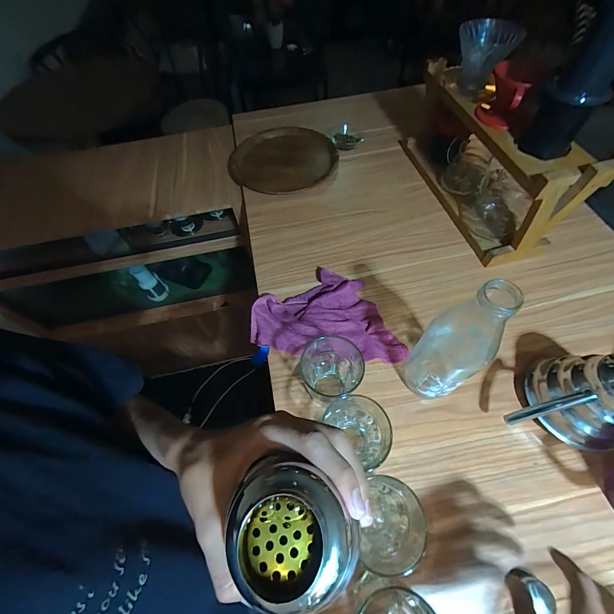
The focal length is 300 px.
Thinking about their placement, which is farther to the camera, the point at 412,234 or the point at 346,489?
the point at 412,234

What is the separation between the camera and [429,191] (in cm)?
76.5

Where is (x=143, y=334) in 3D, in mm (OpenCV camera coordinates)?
(-665, 112, 1207)

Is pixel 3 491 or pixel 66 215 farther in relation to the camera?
pixel 66 215

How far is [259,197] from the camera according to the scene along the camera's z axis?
30.63 inches

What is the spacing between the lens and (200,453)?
0.742 feet

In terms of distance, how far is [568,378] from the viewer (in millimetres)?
449

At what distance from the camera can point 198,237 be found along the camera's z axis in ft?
3.128

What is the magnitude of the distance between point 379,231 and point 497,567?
0.614m

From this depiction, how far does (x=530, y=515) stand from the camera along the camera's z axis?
1.362 feet

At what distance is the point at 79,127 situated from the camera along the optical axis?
103.9cm

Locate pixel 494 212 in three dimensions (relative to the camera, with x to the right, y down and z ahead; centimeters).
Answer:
(41.4, -20.9, 65.5)

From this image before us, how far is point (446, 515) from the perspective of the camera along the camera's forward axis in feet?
1.380

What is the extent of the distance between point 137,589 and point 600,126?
161.3cm

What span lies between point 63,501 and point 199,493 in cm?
8.3

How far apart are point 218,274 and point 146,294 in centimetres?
29.9

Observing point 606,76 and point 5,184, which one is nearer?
point 606,76

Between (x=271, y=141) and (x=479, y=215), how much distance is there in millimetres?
599

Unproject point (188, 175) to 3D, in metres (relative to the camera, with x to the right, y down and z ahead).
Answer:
(-0.371, -0.412, 0.926)

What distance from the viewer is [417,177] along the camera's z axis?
79.2 centimetres

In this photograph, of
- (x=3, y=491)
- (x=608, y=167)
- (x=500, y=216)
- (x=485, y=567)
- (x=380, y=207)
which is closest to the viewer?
(x=3, y=491)

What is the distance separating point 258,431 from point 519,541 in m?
0.441

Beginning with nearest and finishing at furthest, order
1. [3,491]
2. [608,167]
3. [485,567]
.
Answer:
[3,491] < [485,567] < [608,167]
